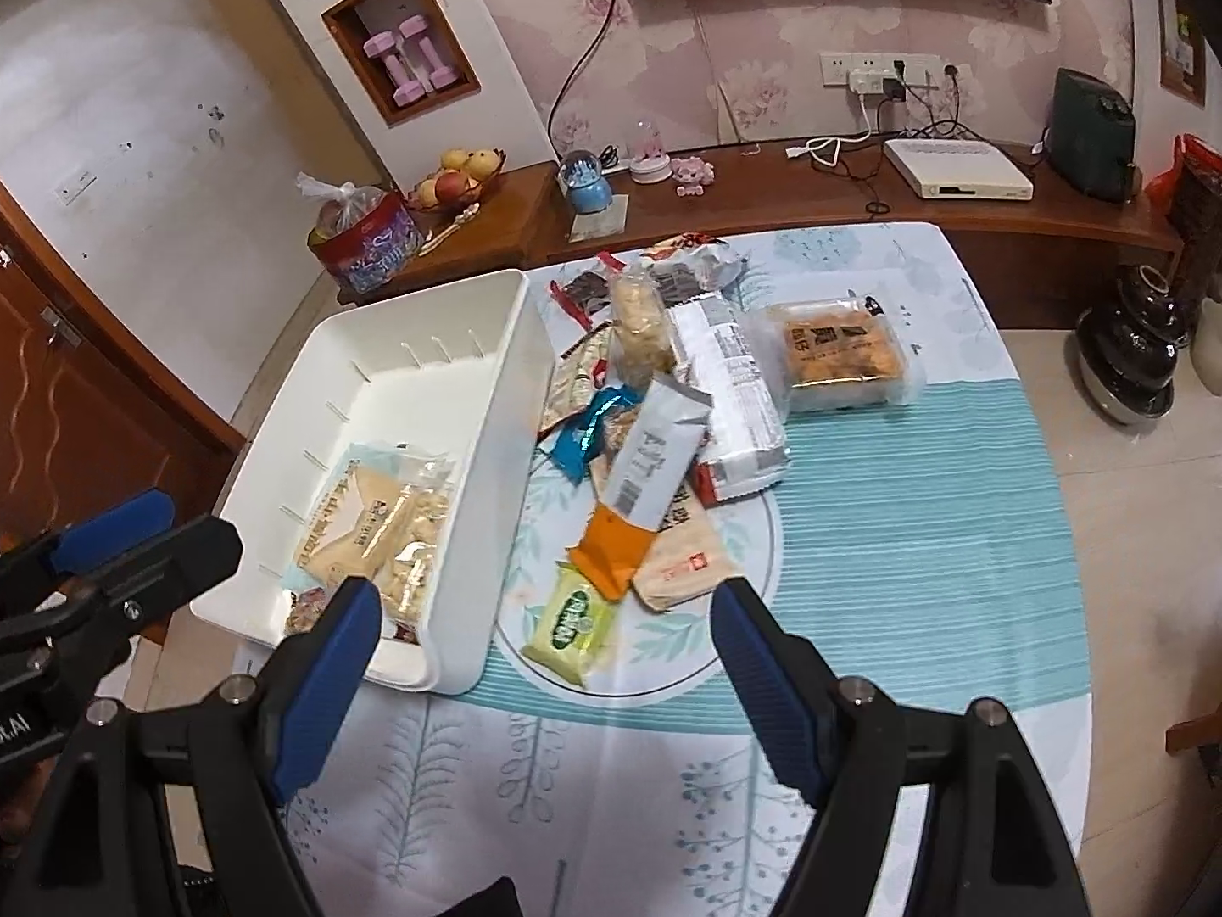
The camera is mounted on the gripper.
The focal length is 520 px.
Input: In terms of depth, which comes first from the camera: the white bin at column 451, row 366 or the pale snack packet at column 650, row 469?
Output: the pale snack packet
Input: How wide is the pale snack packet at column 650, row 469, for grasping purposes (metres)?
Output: 0.039 metres
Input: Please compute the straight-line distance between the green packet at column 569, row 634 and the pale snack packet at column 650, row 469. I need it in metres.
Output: 0.107 metres
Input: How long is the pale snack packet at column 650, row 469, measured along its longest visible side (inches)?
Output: 5.0 inches
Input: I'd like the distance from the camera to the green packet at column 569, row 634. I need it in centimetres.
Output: 28.9 centimetres
